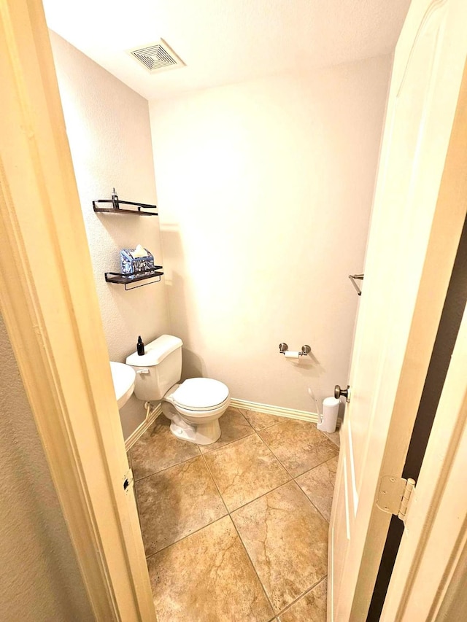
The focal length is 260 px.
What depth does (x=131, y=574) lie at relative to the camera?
66 cm

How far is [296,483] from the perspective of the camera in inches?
63.7

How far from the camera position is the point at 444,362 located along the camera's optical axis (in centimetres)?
49

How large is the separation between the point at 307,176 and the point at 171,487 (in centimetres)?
216

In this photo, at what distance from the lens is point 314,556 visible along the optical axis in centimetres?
125

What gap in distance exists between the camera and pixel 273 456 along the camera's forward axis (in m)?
1.82

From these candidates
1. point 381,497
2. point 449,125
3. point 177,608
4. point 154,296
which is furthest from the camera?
point 154,296

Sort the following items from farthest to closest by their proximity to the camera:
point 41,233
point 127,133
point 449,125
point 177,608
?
point 127,133
point 177,608
point 41,233
point 449,125

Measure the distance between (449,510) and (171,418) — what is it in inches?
78.6

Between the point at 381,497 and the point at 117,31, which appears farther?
the point at 117,31

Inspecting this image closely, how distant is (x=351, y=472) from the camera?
85 centimetres

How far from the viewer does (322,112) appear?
1.53 m

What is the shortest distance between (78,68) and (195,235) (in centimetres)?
107

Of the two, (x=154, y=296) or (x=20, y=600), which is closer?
(x=20, y=600)

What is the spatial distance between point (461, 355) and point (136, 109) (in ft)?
7.17

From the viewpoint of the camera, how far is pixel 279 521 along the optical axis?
141cm

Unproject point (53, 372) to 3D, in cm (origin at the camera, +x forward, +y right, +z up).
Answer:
(44, -31, -11)

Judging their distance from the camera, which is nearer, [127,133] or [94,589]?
[94,589]

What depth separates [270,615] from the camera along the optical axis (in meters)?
1.07

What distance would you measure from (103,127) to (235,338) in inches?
64.9

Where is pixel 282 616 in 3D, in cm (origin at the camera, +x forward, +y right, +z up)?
(106, 20, -127)

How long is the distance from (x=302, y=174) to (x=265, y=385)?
1.62 m

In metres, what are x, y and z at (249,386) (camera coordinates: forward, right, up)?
(2.25, 0.14, -0.66)
